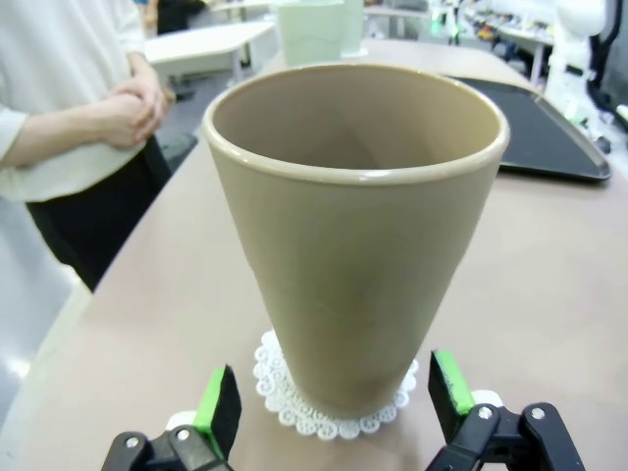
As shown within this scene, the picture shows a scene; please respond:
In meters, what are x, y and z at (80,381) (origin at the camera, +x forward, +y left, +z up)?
(0.187, 0.158, -0.083)

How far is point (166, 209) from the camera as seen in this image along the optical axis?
0.983ft

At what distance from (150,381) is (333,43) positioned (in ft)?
1.372

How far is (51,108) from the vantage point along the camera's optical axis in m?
0.403

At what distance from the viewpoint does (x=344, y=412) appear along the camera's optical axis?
0.162 meters

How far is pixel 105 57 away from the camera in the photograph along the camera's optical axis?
0.459 meters

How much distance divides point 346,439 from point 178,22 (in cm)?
371.0

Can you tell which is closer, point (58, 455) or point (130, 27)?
point (58, 455)

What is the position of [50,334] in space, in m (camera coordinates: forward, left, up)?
(1.202, 1.173, -0.339)

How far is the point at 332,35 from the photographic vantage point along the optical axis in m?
0.385

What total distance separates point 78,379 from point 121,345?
0.133ft

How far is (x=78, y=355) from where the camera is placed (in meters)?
0.201

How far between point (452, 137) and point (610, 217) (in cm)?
32.4

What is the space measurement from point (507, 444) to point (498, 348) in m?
0.126

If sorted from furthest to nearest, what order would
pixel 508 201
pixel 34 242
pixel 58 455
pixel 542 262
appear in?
1. pixel 34 242
2. pixel 508 201
3. pixel 542 262
4. pixel 58 455

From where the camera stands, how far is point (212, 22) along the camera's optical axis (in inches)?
117.33

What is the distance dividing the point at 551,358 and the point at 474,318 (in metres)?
0.060

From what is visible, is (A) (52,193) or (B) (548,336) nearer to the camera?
(B) (548,336)

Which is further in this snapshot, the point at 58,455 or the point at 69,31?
the point at 69,31

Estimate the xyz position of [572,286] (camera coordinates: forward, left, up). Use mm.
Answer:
(226, -195, -23)

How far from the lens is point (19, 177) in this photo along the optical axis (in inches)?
16.45

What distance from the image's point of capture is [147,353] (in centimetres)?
20.2

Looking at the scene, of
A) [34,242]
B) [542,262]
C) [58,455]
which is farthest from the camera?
[34,242]
